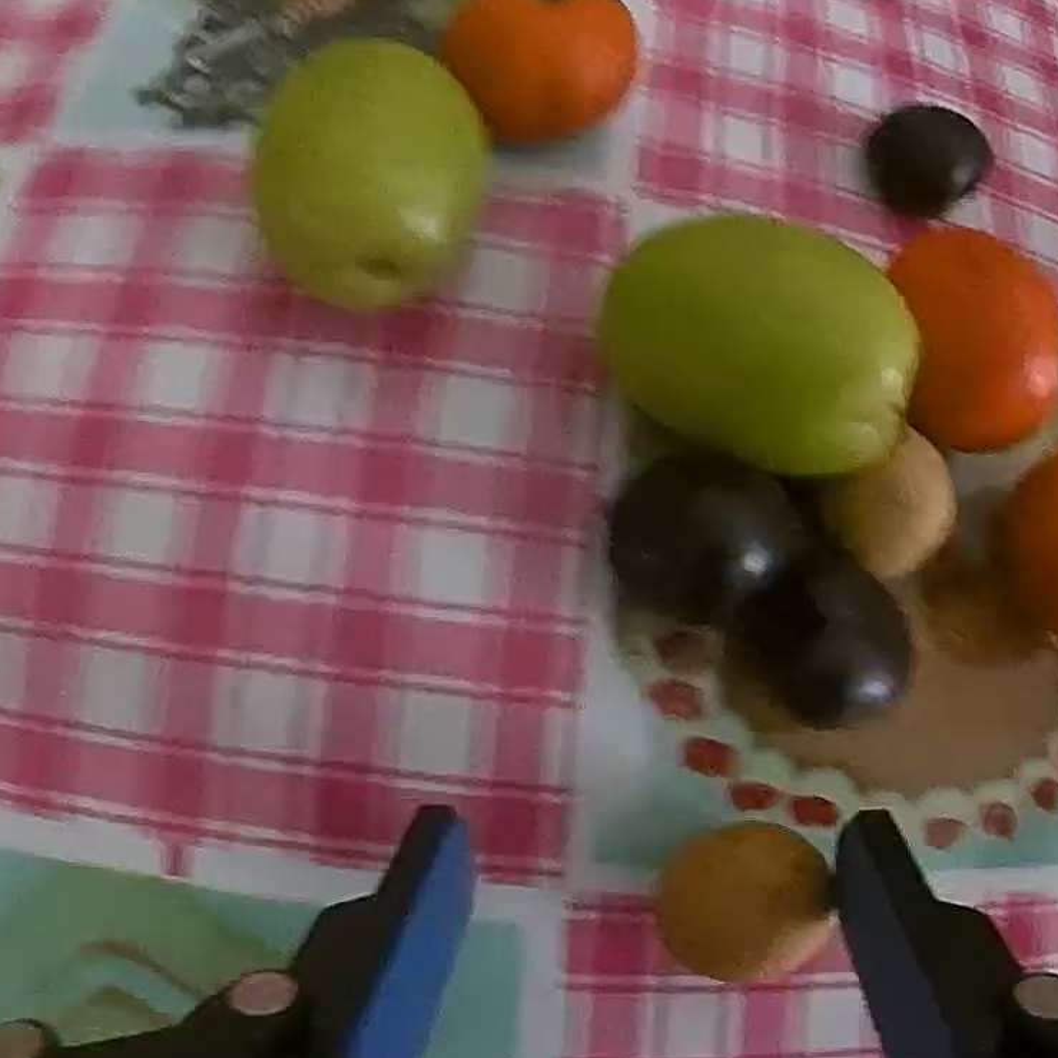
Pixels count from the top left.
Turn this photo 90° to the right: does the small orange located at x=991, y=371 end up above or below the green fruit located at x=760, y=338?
below
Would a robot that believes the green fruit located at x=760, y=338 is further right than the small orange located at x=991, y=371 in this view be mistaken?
yes
